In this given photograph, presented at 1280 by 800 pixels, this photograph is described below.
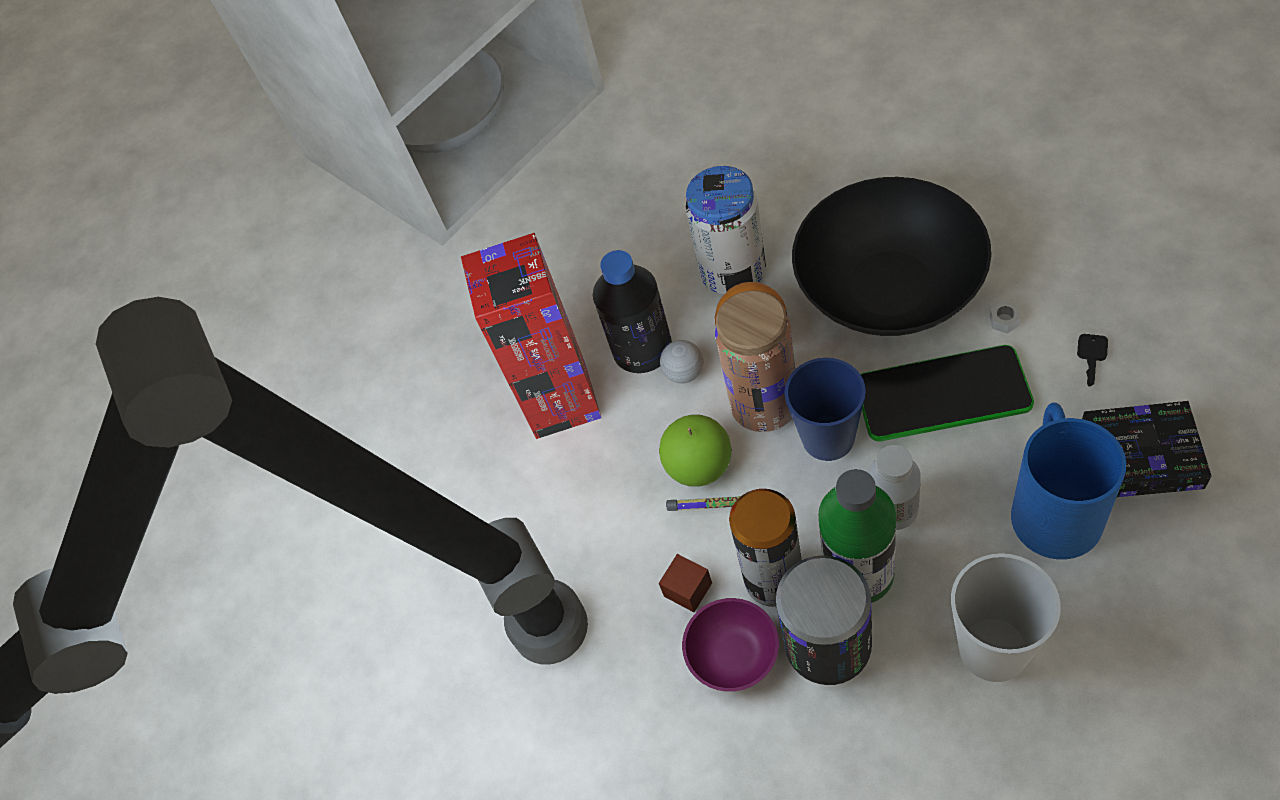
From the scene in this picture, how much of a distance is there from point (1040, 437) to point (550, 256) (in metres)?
0.563

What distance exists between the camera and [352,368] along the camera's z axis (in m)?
1.264

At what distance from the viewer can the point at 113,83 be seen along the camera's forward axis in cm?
157.5

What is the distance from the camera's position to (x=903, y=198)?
1209mm

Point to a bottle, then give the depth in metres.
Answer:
(898, 482), 1.002 metres

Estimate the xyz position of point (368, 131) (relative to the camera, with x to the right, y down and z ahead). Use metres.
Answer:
(-0.276, -0.273, 1.210)

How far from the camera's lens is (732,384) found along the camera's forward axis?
1.078 m

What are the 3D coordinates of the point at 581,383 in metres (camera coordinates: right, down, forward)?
(-0.055, -0.016, 1.119)

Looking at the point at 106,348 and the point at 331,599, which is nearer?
the point at 106,348

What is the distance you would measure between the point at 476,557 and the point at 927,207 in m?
0.609

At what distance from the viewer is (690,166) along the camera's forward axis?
1.328 meters

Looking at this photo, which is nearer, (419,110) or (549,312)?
(549,312)

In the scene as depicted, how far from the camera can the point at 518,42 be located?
1.444 m

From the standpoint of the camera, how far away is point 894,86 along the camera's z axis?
133.7 cm

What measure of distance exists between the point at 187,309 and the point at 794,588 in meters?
0.513

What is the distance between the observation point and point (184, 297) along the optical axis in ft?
4.452

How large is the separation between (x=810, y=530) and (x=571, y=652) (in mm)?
241

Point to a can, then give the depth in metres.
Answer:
(764,541), 0.936 metres

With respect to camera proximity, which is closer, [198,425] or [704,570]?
[198,425]
